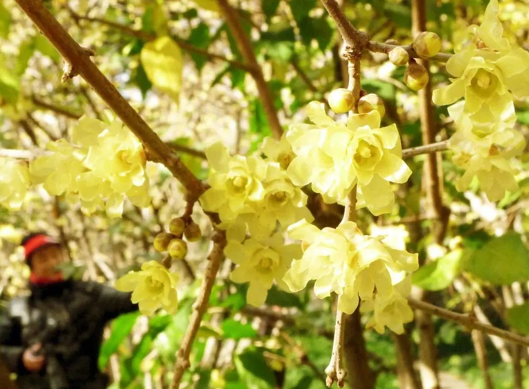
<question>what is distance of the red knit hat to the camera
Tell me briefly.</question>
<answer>Roughly 4.25m from the viewpoint.</answer>
